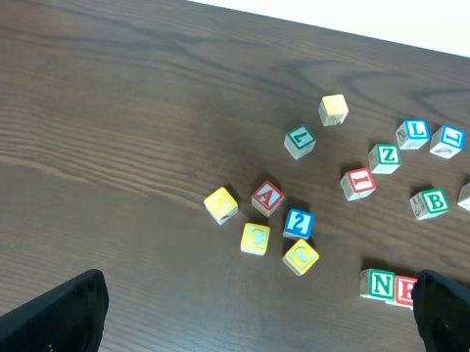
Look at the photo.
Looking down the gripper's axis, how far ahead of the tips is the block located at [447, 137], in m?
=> Approx. 0.337m.
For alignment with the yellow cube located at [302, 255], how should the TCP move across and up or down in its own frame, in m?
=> It's 0.051m right and 0.169m down.
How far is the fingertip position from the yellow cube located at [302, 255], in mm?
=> roughly 278mm
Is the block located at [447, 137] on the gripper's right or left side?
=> My answer: right.
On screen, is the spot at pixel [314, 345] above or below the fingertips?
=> The spot at pixel [314, 345] appears below the fingertips in the picture.
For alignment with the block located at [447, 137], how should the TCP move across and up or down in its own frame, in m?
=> The gripper should go 0.257m right and 0.069m down.
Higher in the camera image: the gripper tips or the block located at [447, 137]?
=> In the camera image, the block located at [447, 137] appears higher than the gripper tips.
